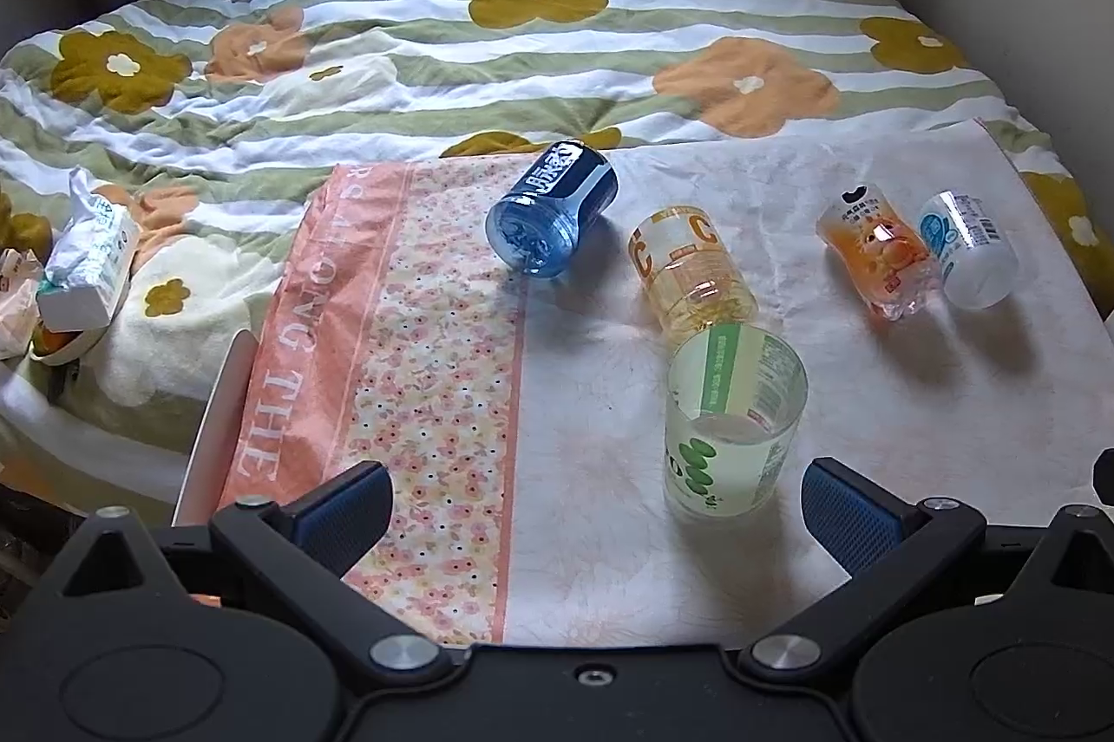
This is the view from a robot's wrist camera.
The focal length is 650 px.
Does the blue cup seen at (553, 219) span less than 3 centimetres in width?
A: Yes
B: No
B
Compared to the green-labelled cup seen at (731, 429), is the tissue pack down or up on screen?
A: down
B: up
B
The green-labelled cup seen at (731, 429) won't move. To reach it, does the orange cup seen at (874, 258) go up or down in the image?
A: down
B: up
A
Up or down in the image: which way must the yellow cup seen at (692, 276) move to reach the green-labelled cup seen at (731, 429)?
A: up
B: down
B
